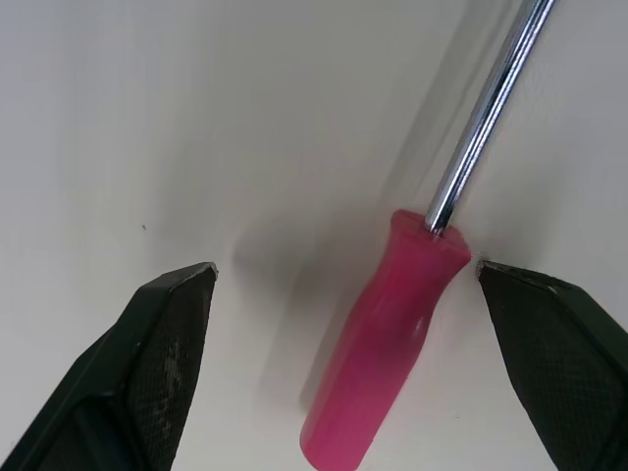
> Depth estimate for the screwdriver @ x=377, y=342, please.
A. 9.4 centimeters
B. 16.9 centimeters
A
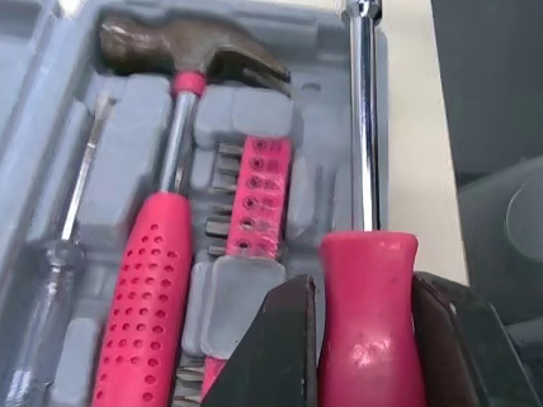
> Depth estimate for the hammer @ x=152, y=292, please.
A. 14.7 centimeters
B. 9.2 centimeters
A
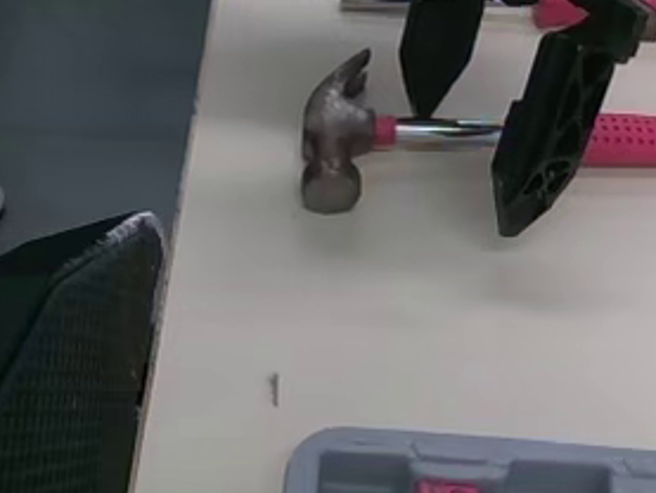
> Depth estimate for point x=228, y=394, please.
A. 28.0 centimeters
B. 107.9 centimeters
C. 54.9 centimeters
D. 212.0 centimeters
A
